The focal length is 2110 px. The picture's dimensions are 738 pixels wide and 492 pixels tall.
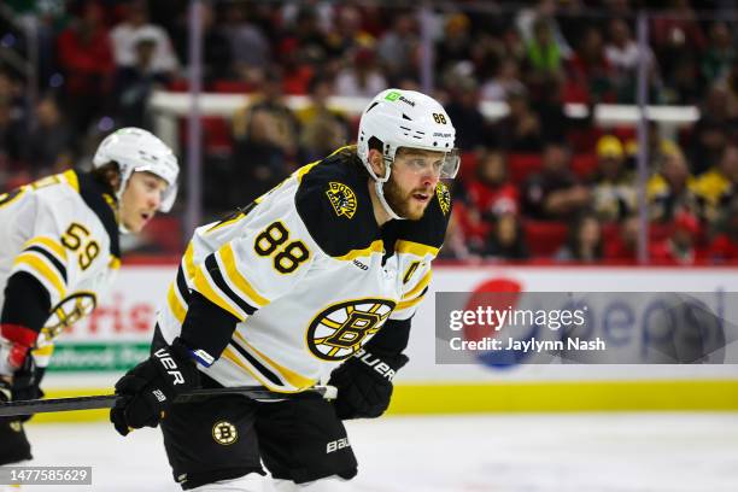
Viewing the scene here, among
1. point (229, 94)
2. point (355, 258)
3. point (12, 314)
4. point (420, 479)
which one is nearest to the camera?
point (355, 258)

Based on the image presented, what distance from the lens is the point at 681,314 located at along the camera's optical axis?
32.8 feet

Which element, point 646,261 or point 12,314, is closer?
point 12,314

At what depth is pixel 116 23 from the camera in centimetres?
1431

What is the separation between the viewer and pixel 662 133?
13852mm

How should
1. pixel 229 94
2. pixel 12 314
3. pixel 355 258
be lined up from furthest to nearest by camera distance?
pixel 229 94 > pixel 12 314 > pixel 355 258

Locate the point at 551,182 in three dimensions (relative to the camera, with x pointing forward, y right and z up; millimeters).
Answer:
(14289, 1237, 429)

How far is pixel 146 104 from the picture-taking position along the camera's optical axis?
12898 mm

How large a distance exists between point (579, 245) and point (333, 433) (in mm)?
7955

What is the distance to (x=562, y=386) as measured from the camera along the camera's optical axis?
1237cm

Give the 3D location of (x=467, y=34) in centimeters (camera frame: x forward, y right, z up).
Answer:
(1445, 67, 145)

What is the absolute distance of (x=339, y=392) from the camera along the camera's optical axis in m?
5.94

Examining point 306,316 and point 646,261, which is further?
point 646,261

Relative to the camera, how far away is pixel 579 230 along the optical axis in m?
13.5

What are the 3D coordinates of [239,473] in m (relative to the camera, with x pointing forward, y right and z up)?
(5.27, -0.32, -0.57)

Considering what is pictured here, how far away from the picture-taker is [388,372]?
5.95 metres

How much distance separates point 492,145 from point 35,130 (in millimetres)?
3398

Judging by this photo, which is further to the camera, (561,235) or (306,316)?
(561,235)

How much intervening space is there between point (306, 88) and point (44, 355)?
6.83 m

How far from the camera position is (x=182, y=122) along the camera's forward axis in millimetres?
12719

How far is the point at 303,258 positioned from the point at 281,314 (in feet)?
1.38

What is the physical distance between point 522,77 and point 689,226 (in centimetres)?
203

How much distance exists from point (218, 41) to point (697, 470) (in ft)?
17.5
